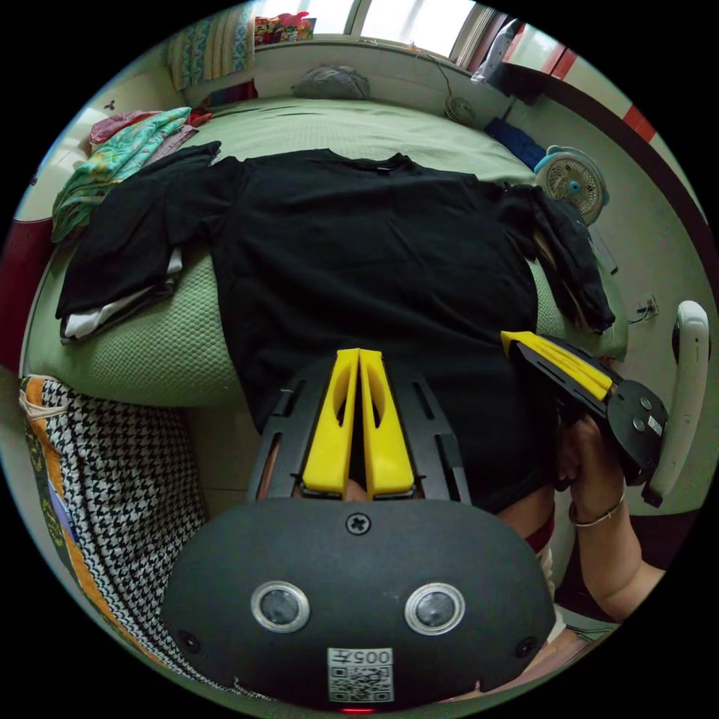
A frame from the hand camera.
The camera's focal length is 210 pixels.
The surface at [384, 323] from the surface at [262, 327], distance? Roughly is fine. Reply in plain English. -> My estimate is 14 cm.
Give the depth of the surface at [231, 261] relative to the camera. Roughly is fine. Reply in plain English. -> 22 cm or so.
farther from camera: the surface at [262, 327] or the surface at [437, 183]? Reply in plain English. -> That's the surface at [437, 183].
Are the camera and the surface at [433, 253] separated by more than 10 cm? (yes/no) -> yes
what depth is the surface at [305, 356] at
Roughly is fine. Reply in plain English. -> Maybe 21 cm.
